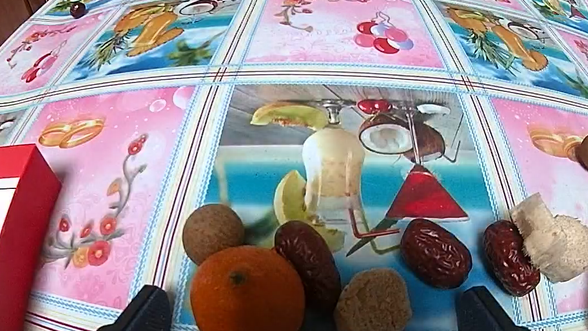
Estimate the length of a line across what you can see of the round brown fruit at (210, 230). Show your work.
Physical size ≈ 2.1 cm
Edge pixels: (182, 244), (239, 217)
Size in pixels = √((239 − 182)² + (244 − 217)²) = 63 px
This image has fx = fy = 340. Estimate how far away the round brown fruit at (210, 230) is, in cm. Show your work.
Distance = focal length × physical size / size in pixels = 340 × 2.1 / 63 = 11.3 cm
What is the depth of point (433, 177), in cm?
14.4
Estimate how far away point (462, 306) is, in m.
0.104
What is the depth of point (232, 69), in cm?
18.8
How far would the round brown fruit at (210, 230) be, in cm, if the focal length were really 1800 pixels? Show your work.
Distance = focal length × physical size / size in pixels = 1800 × 2.1 / 63 = 60.0 cm
